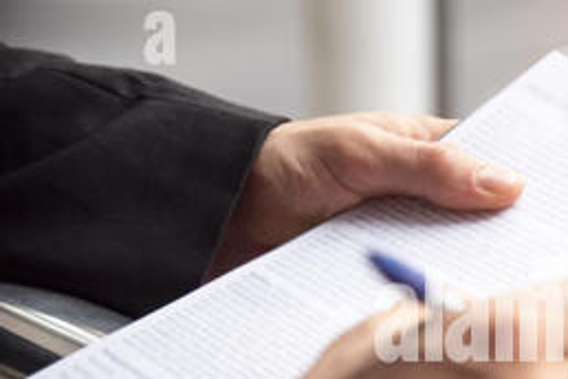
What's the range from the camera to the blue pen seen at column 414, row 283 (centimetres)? 67.1
